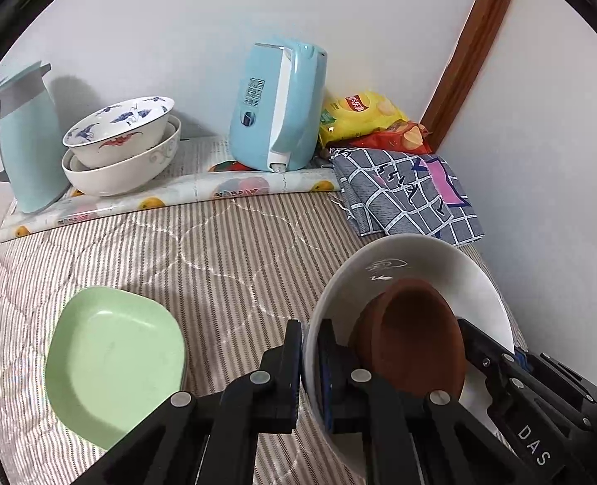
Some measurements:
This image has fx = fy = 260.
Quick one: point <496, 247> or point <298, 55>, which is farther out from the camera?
Point <496, 247>.
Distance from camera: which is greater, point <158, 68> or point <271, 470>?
Point <158, 68>.
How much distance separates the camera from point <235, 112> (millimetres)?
348 mm.
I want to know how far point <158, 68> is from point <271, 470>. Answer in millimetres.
562 mm.
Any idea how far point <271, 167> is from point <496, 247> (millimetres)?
521 mm.
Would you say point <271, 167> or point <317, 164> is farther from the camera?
Point <317, 164>.
